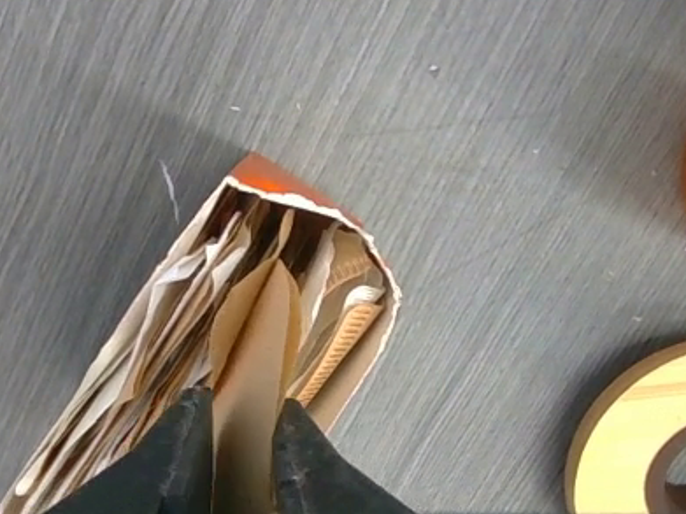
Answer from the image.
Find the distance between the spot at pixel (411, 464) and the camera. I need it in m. About 0.341 meters.
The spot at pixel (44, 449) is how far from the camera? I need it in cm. About 18.2 centimeters.
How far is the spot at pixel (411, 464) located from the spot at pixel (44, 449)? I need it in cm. About 19.6 centimeters.
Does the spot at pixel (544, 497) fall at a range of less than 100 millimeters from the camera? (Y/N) N.
